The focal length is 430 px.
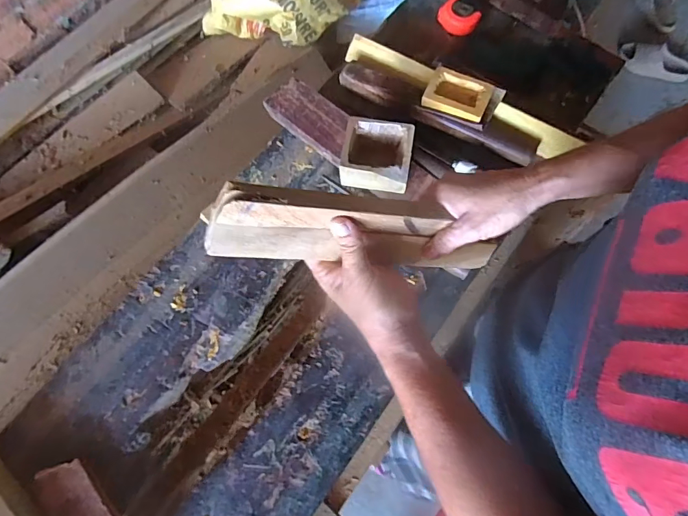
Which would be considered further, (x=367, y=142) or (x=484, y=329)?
(x=367, y=142)

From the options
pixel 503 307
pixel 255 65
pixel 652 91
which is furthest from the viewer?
pixel 652 91

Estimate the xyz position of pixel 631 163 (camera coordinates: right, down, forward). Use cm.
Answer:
(24.2, -8.0, 34.9)

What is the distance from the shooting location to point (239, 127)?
105.3cm

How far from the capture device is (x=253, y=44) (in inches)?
51.22

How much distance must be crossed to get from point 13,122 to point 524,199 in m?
1.267

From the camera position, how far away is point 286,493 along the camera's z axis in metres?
0.569

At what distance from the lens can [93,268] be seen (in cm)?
93.9

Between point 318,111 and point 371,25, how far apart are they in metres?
0.817

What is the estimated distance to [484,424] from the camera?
1.151ft

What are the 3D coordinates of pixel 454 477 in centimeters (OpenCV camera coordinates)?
(8.2, 16.0, 32.3)

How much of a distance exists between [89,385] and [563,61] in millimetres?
905

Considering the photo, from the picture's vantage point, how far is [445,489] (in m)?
0.329

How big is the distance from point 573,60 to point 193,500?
0.891 m

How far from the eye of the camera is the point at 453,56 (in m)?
0.734

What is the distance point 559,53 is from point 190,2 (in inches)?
43.29

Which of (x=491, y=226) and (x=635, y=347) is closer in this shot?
(x=635, y=347)

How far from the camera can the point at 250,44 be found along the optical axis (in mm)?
1299

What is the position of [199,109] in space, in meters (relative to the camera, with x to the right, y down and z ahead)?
(-0.437, -0.453, 1.284)

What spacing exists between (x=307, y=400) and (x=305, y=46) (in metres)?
1.036

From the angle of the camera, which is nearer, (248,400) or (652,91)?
(248,400)

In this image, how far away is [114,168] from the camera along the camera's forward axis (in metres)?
1.183

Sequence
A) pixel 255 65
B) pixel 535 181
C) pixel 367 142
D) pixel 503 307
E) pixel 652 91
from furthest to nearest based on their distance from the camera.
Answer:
1. pixel 652 91
2. pixel 255 65
3. pixel 367 142
4. pixel 503 307
5. pixel 535 181
